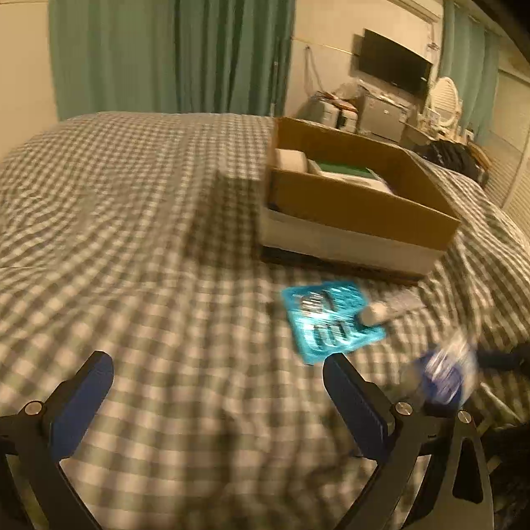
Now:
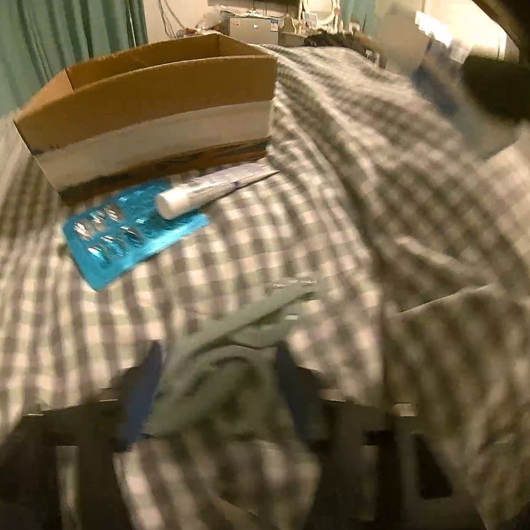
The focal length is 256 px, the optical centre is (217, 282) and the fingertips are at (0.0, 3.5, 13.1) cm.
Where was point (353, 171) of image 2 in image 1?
[469, 324]
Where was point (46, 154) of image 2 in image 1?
[281, 214]
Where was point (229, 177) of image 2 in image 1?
[404, 304]
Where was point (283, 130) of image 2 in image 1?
[433, 268]
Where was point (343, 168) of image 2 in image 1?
[463, 318]
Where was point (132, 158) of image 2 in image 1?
[343, 255]
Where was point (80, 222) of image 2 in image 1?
[299, 297]
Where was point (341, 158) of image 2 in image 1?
[463, 308]
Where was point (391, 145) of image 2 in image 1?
[496, 309]
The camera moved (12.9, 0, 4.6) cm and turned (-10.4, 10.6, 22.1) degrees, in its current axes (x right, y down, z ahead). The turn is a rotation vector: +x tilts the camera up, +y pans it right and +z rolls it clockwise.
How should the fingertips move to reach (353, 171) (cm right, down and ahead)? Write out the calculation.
Match in image 1: (469, 324)
Lens distortion: too large to triangulate
Depth by eye: about 18.3 cm
Right of the camera: about 11.7 cm
Down from the camera: about -9.5 cm
Offset = (right, down, depth) - fingertips = (11.7, -9.5, 18.3) - (0.0, 3.5, 13.1) = (11.7, -13.0, 5.2) cm
Would closing now pinch that exact spot? no
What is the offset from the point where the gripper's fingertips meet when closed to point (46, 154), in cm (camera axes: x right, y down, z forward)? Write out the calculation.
Match in image 1: (281, 214)
Lens distortion: too large to triangulate
Depth by eye: about 16.1 cm
Right of the camera: about -14.5 cm
Down from the camera: about -10.9 cm
Offset = (right, down, depth) - fingertips = (-14.5, -10.9, 16.1) - (0.0, 3.5, 13.1) = (-14.5, -14.4, 3.0) cm
Would closing now pinch that exact spot? no
